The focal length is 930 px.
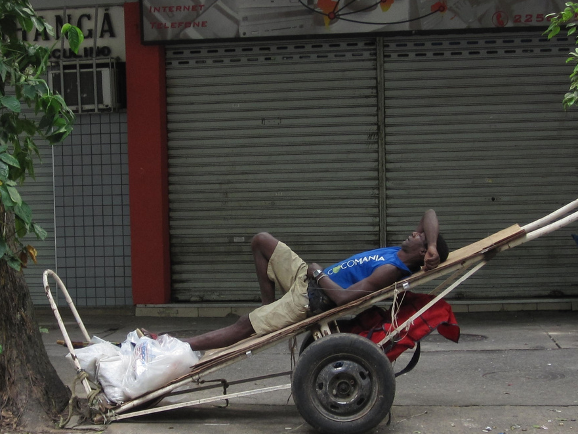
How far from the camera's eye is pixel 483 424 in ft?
20.2

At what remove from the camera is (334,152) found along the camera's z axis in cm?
1077

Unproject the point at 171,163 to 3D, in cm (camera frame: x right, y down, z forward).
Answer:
(-138, -63, 1105)

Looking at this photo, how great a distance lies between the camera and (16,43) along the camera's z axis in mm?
6384

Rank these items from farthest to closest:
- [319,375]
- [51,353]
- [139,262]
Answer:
[139,262] → [51,353] → [319,375]

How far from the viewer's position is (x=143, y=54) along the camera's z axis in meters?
10.8

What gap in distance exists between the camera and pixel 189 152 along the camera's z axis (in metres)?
11.0

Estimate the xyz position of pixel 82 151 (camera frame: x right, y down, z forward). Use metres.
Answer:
(-2.48, -0.79, 11.32)

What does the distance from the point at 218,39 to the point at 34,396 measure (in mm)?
5479

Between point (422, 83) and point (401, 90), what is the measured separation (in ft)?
0.83

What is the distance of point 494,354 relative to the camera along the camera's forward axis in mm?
8375

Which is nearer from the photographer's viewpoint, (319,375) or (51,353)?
(319,375)

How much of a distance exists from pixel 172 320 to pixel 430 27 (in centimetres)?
439

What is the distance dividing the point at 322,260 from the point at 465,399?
417 centimetres

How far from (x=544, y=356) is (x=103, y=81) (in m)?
5.98

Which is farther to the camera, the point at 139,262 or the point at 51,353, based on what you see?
the point at 139,262

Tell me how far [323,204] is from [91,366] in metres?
4.98

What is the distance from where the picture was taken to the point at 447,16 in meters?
10.3

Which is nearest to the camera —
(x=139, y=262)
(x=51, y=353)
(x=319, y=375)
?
(x=319, y=375)

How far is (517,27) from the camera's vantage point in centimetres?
1029

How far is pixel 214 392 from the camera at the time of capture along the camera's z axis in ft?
24.1

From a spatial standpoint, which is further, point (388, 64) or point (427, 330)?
point (388, 64)

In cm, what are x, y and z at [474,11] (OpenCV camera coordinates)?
(205, -226, 1025)
